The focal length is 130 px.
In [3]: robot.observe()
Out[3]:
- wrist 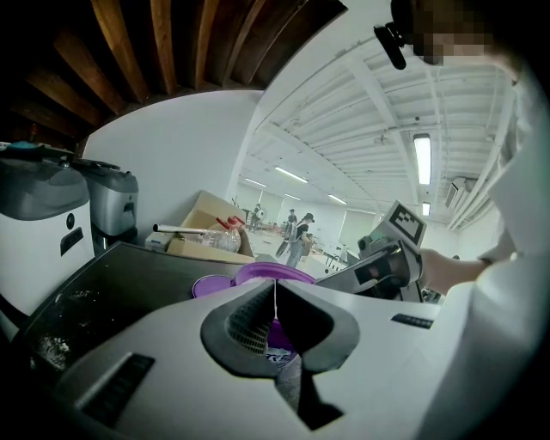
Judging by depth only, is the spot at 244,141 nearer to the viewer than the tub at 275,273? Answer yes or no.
no

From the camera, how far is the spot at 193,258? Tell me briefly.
0.458 meters, roughly.

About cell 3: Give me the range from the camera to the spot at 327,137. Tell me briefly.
Depth: 1.956 meters.

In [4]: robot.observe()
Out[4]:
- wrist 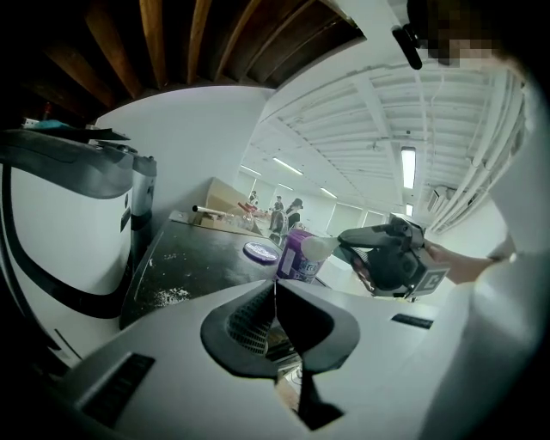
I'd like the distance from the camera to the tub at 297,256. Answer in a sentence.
I'd say 0.382 meters.

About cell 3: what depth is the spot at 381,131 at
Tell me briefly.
Estimated at 1.279 meters.

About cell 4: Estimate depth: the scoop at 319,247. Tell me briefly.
Roughly 0.190 meters.

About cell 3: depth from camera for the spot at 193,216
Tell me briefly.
Roughly 1.030 meters from the viewpoint.

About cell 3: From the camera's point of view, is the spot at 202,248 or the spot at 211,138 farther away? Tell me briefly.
The spot at 211,138, by depth.

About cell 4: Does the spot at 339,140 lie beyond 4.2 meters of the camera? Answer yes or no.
no

